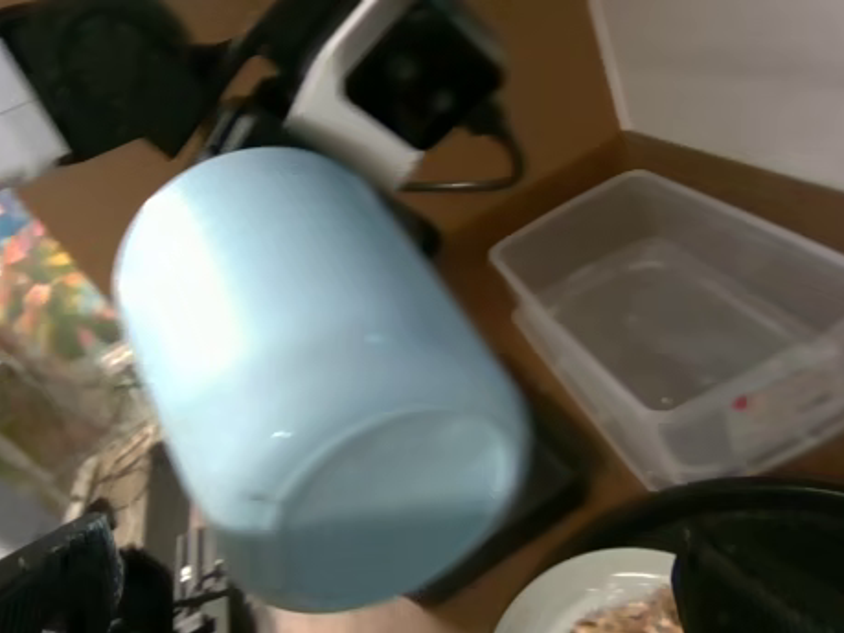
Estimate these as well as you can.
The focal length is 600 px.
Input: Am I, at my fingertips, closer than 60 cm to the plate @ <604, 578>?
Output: Yes.
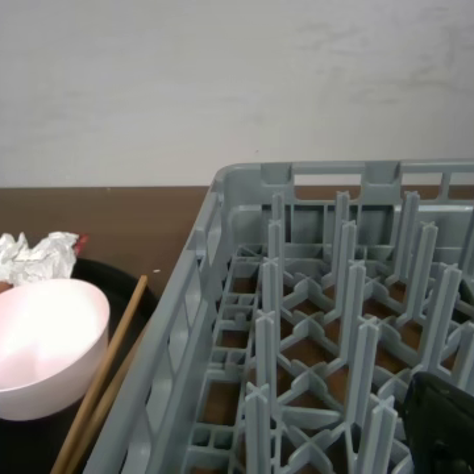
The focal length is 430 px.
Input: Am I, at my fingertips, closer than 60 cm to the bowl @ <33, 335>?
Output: Yes.
